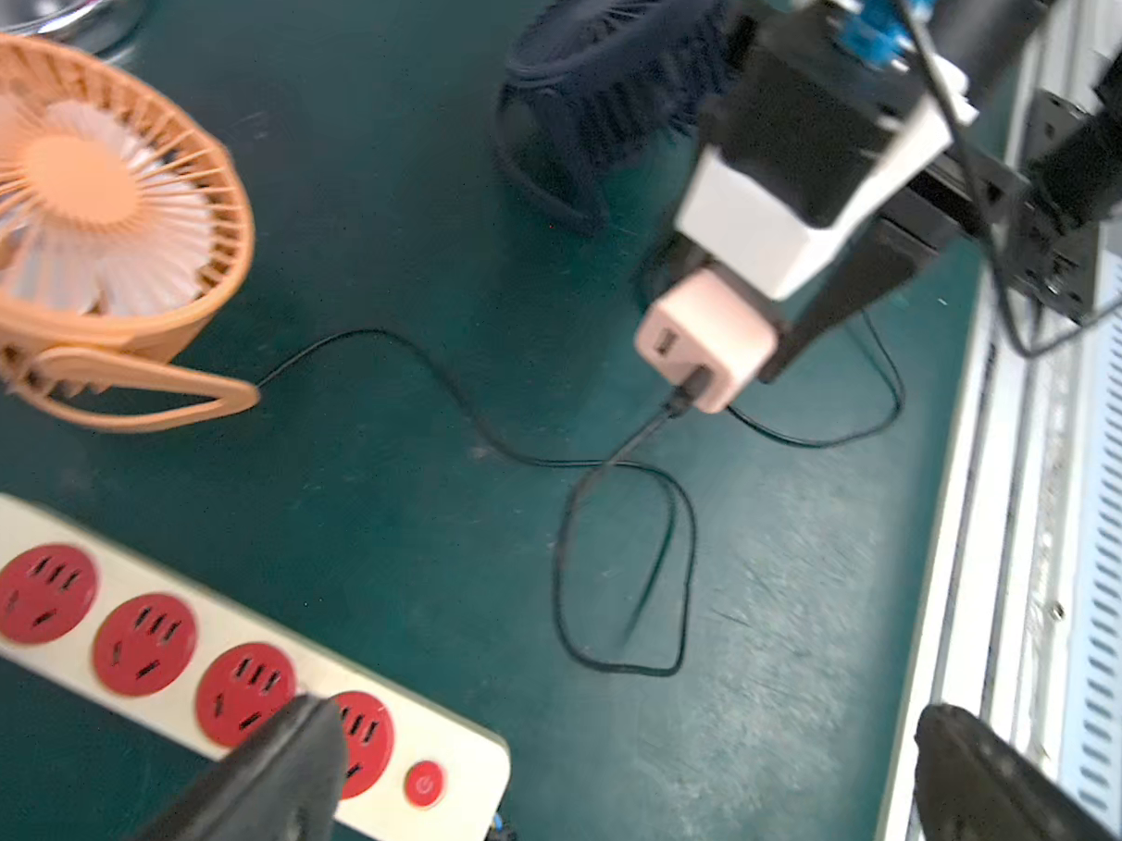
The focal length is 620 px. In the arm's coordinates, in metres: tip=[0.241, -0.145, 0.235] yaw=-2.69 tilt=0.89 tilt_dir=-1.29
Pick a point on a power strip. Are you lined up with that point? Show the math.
Power strip: at (80, 611)
Spot straight below the gripper: (538, 689)
Offset right in the image ≈ -0.181 m
Offset up in the image ≈ 0.029 m
Image right, in the arm's axes = (cos(yaw), sin(yaw)) = (cos(-2.69), sin(-2.69)) = (-0.900, -0.436)
Image up, in the arm's axes = (-sin(yaw), cos(yaw)) = (0.436, -0.900)
Move = offset right × image right + offset up × image up = -0.181 × (-0.900, -0.436) + 0.029 × (0.436, -0.900) = (0.176, 0.053) m
New position = tip + move = (0.241, -0.145) + (0.176, 0.053) = (0.417, -0.092) m
Distance to move = √(0.176² + 0.053²) = 0.184 m
Lined up (within 0.02 m)? 0.184 ≥ 0.02, so no
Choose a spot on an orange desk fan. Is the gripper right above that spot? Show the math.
Orange desk fan: at (31, 217)
Spot straight below the gripper: (538, 689)
Offset right in the image ≈ -0.195 m
Offset up in the image ≈ 0.149 m
Image right, in the arm's axes = (cos(yaw), sin(yaw)) = (cos(-2.69), sin(-2.69)) = (-0.900, -0.436)
Image up, in the arm's axes = (-sin(yaw), cos(yaw)) = (0.436, -0.900)
Move = offset right × image right + offset up × image up = -0.195 × (-0.900, -0.436) + 0.149 × (0.436, -0.900) = (0.240, -0.049) m
New position = tip + move = (0.241, -0.145) + (0.240, -0.049) = (0.481, -0.194) m
Distance to move = √(0.240² + (-0.049)²) = 0.245 m
Lined up (within 0.02 m)? 0.245 ≥ 0.02, so no
